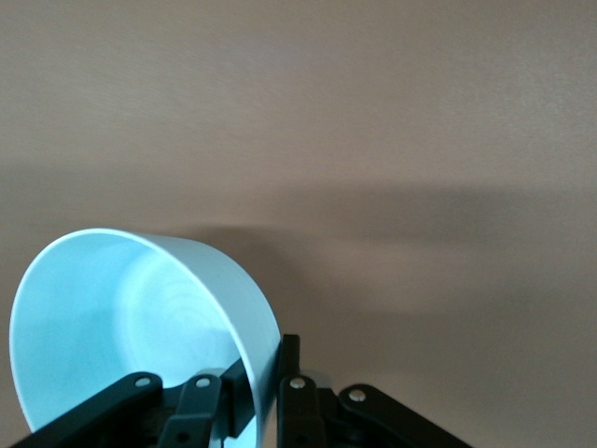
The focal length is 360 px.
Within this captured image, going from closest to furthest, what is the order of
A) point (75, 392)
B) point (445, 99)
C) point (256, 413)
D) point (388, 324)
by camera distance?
point (256, 413)
point (75, 392)
point (445, 99)
point (388, 324)

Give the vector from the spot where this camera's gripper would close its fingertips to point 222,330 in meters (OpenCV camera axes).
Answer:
(-0.028, -0.008, 0.014)

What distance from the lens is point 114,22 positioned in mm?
178

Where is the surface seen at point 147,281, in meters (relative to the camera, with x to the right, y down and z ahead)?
(-0.076, 0.028, 0.179)

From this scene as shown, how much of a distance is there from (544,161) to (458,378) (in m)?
0.130

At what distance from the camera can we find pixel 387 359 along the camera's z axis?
0.209 metres

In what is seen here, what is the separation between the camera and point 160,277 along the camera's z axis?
0.586ft

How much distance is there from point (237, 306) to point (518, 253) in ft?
0.515

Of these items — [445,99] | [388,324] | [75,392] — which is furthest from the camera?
[388,324]

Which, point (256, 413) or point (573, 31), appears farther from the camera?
point (573, 31)

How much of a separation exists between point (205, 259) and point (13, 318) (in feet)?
0.268

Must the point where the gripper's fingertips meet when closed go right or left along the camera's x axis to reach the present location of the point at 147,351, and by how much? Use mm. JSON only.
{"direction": "left", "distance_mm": 68}

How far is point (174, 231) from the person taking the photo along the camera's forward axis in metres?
0.198

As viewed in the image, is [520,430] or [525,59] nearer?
[525,59]

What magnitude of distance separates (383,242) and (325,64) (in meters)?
0.096

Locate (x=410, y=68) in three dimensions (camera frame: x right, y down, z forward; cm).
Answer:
(5.5, -7.8, 17.8)

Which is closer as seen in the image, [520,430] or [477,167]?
[477,167]

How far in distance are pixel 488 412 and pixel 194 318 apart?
18.2cm

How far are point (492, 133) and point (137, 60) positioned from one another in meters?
0.185

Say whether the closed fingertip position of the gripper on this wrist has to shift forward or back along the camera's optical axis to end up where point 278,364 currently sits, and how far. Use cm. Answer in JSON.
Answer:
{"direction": "back", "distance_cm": 2.9}

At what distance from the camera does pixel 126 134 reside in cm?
18.9

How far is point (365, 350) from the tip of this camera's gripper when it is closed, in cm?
6.6

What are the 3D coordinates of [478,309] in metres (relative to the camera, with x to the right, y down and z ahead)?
(0.100, 0.047, 0.202)

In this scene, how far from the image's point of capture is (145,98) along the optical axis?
18.5 centimetres

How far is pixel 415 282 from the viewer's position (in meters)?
0.200

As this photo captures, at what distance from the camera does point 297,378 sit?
4.70 inches

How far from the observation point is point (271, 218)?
19.5 cm
